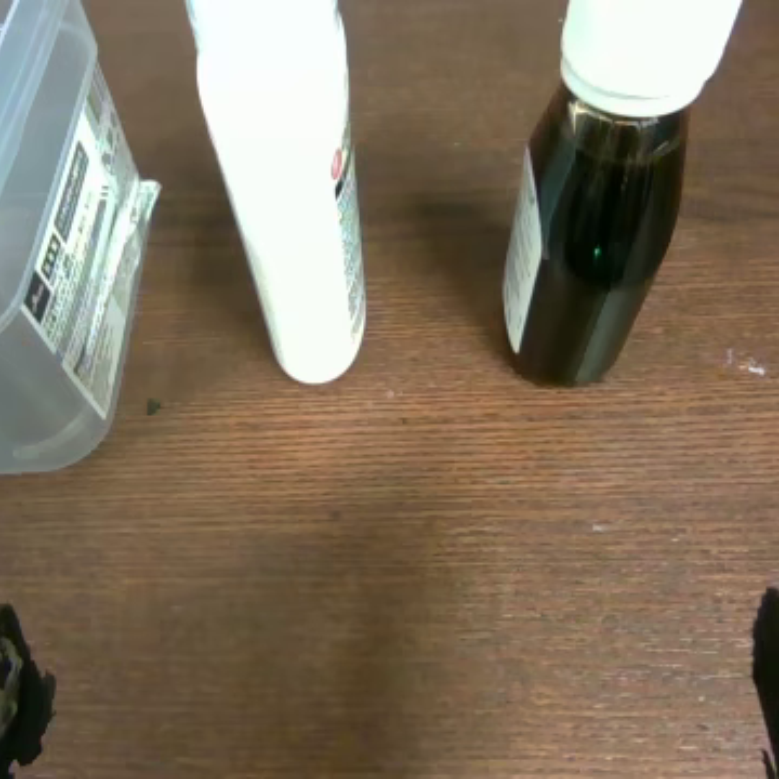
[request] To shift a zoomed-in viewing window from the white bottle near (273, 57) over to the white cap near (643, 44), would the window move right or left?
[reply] Right.
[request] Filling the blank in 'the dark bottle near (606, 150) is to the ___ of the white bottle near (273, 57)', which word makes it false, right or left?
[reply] Left.
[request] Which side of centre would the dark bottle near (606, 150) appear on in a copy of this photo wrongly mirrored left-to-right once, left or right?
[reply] Left.
